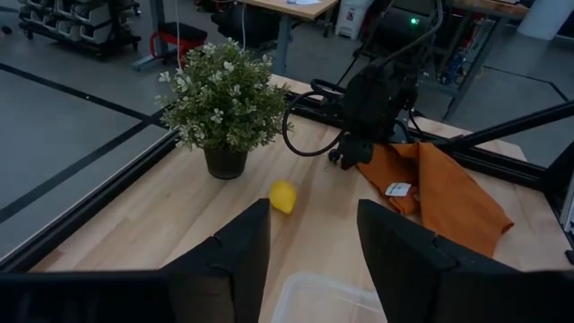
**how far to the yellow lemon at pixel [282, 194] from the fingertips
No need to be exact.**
Approx. 352 mm.

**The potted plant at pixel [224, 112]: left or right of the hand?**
Left.

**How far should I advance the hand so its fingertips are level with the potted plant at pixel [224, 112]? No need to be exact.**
Approx. 296 mm.

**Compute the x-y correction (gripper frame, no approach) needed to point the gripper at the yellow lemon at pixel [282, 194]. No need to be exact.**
Left 23 mm, down 146 mm.

